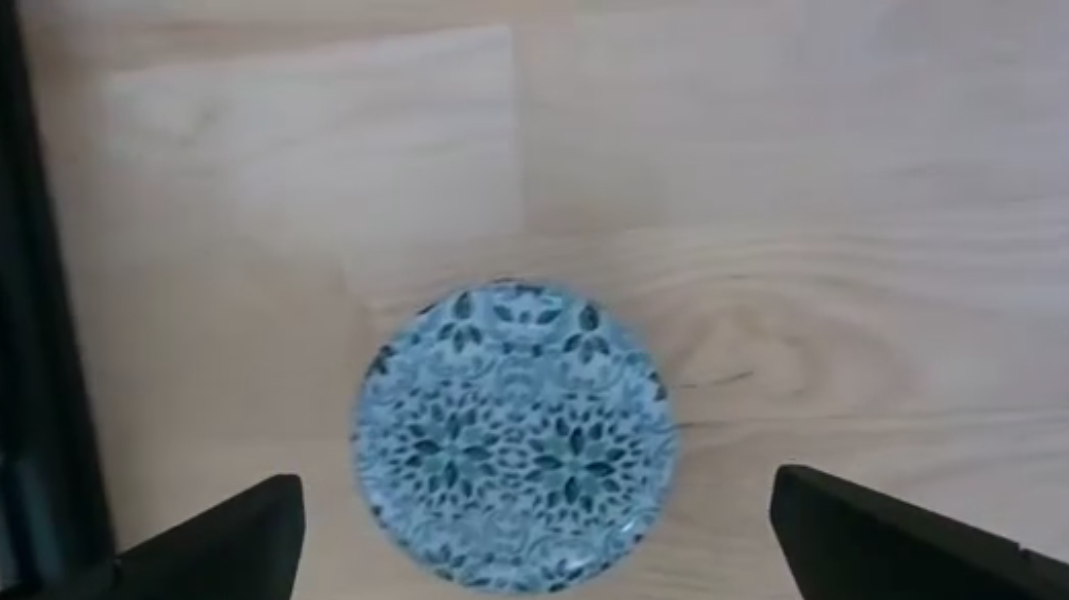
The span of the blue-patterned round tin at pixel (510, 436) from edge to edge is 2.4 in.
